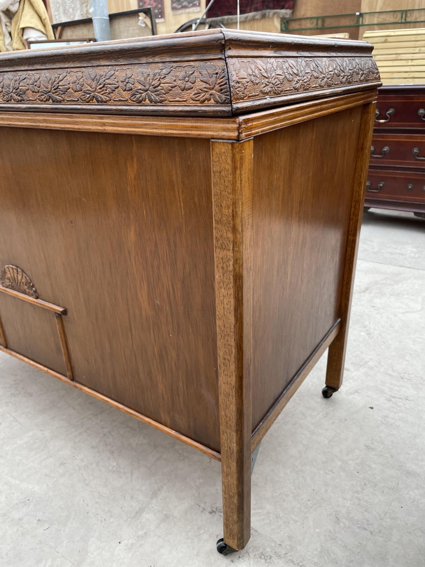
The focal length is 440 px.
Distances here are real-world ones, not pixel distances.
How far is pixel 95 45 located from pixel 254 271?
46 cm

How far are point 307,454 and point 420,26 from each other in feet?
9.60

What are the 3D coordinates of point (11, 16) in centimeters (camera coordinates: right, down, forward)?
(-91, -120, 197)

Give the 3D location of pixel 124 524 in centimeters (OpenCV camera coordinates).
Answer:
(-22, 61, 110)

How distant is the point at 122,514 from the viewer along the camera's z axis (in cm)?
113

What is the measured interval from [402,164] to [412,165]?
62 mm

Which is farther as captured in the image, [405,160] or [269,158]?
[405,160]

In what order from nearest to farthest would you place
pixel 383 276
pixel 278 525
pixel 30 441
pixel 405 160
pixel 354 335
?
pixel 278 525 → pixel 30 441 → pixel 354 335 → pixel 383 276 → pixel 405 160

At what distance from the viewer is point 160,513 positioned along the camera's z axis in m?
1.13

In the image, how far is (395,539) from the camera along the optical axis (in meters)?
1.05

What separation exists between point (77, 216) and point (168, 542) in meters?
0.80

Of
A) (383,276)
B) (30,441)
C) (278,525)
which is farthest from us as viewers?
(383,276)

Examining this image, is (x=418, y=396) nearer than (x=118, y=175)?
No

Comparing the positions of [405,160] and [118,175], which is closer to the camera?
[118,175]

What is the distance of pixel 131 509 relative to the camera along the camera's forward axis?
114cm

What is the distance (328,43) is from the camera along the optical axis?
887 millimetres

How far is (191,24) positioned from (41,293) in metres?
2.99

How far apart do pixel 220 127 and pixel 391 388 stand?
129cm

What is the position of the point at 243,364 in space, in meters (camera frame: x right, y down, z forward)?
(0.06, 0.15, 0.81)

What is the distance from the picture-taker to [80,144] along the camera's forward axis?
86 cm

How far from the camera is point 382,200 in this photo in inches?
121

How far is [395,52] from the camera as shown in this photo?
282 centimetres

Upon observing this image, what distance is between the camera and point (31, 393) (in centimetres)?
159
